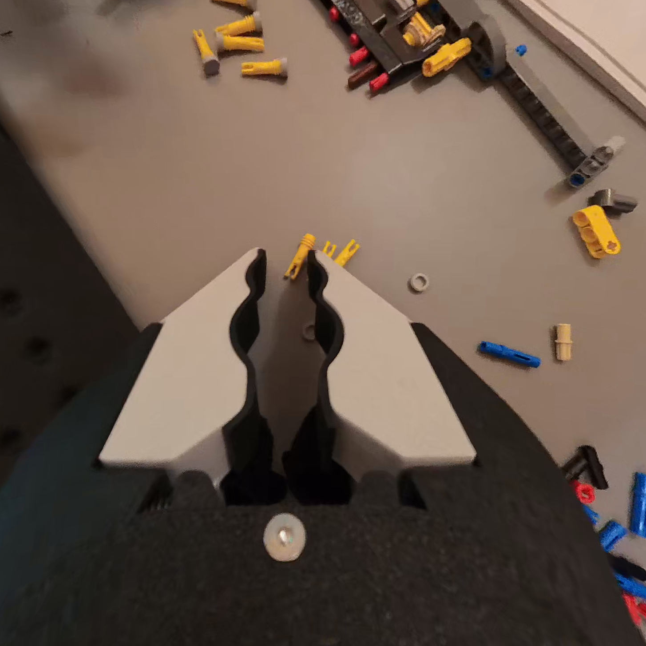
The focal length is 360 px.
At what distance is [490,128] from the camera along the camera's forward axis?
169 mm

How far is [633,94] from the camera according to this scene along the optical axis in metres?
0.173

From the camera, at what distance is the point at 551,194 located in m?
0.172

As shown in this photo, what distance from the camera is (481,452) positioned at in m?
0.070

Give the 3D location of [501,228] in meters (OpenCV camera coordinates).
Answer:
(0.080, -0.045, 0.168)

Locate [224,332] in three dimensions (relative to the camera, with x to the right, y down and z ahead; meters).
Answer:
(-0.026, 0.002, 0.090)

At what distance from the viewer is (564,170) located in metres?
0.173

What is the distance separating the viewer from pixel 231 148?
6.02 inches

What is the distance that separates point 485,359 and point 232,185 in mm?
135

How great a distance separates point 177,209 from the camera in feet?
0.488

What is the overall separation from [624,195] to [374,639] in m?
0.210

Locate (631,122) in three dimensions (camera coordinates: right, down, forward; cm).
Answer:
(14.6, -9.8, 17.8)

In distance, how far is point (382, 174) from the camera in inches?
6.37

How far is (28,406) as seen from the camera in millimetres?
120

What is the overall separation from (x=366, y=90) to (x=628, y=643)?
187 mm
